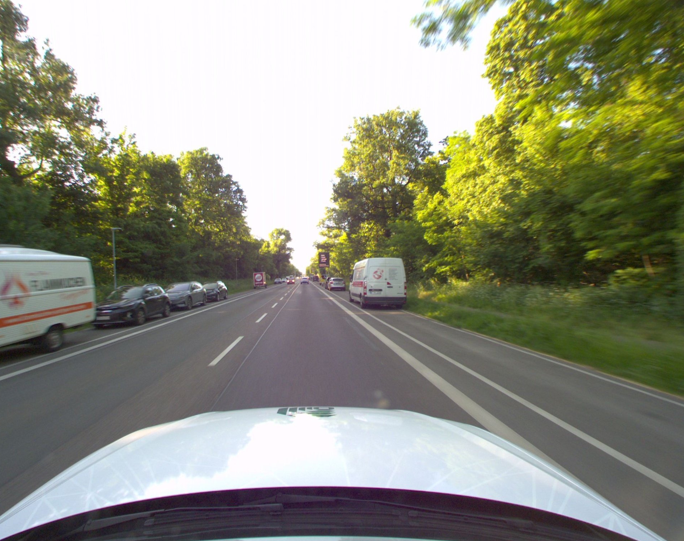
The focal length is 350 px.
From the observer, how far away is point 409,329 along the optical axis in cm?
1029

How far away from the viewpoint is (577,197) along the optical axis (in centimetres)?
1586

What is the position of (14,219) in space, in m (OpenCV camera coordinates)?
(-15.40, -2.38, 14.61)

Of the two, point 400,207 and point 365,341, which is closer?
point 365,341

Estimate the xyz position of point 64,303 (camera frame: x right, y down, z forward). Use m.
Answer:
(-6.92, 0.81, 7.87)

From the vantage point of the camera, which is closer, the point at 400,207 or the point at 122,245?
the point at 122,245

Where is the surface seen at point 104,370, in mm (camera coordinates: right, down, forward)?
(-4250, 1744, 5696)

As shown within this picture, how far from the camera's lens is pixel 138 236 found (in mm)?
33932

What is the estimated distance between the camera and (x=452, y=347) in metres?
7.88

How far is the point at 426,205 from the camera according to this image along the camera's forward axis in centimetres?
3592

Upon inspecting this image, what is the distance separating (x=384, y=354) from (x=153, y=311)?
10539 millimetres

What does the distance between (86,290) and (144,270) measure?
26.8 m

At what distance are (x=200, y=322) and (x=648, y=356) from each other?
11.8m

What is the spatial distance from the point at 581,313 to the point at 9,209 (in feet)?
74.0

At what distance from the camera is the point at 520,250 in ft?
56.5

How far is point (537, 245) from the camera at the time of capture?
17.9m

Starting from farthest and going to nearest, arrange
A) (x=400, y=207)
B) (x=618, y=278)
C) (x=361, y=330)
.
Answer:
1. (x=400, y=207)
2. (x=618, y=278)
3. (x=361, y=330)

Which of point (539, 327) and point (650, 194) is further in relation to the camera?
point (650, 194)

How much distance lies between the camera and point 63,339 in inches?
307

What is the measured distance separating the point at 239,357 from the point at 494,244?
50.1ft

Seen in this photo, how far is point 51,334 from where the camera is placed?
7.48m

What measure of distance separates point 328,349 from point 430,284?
2210 centimetres

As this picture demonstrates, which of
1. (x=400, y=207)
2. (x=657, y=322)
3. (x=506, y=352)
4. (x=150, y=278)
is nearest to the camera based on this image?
(x=506, y=352)
